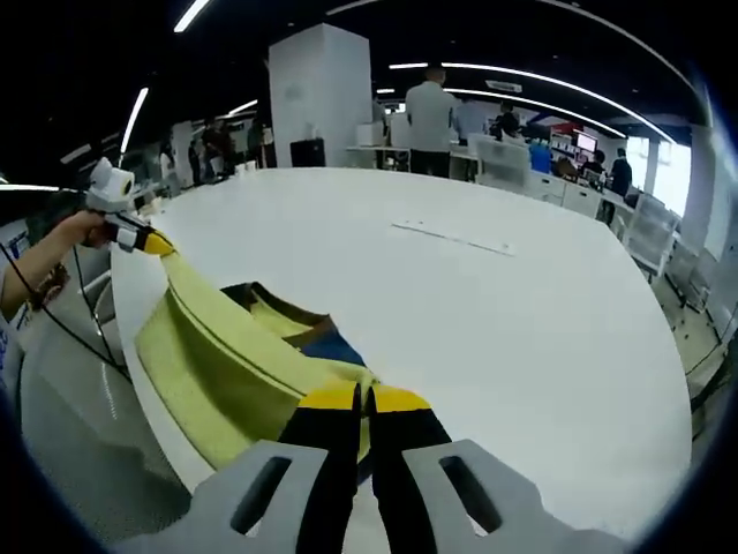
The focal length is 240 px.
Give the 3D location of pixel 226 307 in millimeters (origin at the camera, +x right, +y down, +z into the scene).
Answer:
(-129, 28, 201)

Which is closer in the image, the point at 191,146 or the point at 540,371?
the point at 540,371

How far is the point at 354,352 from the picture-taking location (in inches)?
9.96

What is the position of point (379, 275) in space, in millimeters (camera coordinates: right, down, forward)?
(23, -4, 381)

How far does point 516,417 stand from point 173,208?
4.963 feet

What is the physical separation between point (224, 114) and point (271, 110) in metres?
2.713

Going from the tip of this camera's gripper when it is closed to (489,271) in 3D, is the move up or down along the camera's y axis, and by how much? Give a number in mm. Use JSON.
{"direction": "up", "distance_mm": 65}

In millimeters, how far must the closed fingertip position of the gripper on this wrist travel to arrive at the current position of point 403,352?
133

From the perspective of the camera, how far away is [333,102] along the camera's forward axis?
240.8 cm

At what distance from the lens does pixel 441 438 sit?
0.216 ft

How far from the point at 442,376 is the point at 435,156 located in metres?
2.010

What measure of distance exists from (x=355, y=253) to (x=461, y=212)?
1.146 feet

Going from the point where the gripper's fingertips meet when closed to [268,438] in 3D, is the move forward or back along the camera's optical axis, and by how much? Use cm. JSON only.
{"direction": "forward", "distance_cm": 3.3}

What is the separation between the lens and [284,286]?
364mm

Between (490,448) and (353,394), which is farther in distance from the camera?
(490,448)

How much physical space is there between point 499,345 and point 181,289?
0.375 m

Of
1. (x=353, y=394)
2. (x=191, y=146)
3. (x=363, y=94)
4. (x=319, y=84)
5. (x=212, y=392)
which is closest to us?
(x=353, y=394)

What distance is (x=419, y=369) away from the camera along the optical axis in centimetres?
23.4

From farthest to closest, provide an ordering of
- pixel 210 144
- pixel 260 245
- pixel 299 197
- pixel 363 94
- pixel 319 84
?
pixel 210 144 > pixel 363 94 > pixel 319 84 > pixel 299 197 > pixel 260 245

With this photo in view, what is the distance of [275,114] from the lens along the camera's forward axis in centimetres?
266.6

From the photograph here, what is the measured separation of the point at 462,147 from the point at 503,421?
2.633 m

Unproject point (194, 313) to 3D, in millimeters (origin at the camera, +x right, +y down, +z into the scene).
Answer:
(-165, 35, 192)

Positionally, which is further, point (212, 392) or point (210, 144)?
point (210, 144)

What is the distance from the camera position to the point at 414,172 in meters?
2.008

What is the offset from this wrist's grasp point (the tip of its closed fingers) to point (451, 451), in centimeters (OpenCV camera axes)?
(1.5, -0.3, -7.1)

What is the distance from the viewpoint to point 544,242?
1.518 feet

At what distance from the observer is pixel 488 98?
4.003 meters
